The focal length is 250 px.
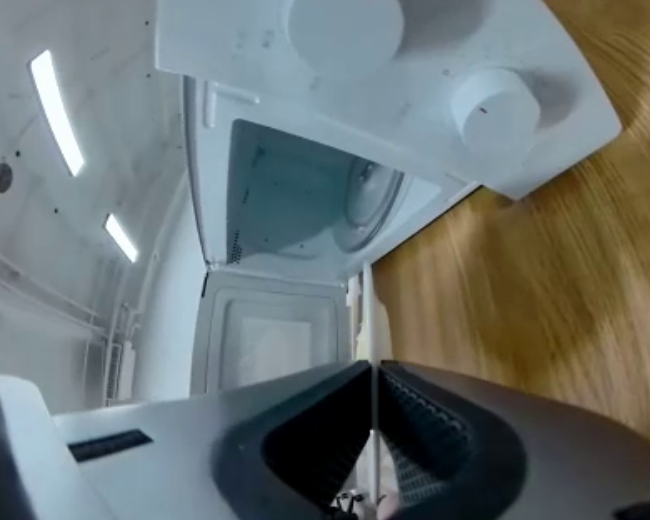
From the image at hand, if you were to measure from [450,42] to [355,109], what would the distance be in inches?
1.98

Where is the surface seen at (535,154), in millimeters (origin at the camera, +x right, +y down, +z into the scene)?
(126, -64, 111)

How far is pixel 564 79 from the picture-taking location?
0.07m

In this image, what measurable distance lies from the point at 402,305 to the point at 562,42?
0.991 ft

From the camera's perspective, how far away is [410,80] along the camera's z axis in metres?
0.09

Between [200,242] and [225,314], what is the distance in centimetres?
11.8

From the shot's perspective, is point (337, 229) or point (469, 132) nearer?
point (469, 132)

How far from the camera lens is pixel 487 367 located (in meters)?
0.18

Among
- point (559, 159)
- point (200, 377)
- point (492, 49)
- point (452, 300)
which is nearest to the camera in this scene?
point (492, 49)

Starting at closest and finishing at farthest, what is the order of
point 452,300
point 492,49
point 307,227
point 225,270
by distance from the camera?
point 492,49
point 452,300
point 225,270
point 307,227

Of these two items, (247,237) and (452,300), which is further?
(247,237)

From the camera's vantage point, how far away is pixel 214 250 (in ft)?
1.11

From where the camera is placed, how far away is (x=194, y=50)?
0.265 ft

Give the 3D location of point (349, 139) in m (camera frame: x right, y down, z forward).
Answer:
(0.014, -0.083, 0.161)

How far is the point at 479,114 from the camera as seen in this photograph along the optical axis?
0.08m

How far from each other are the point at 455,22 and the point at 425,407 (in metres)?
0.14

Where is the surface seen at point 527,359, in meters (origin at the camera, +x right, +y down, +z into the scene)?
(0.149, 0.080, 0.146)

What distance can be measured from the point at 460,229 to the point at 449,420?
214 mm

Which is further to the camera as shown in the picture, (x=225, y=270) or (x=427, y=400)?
(x=225, y=270)

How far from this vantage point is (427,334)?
261 mm

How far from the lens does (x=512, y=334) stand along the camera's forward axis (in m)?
0.16

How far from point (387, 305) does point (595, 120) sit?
311 millimetres

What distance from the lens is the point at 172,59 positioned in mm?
84
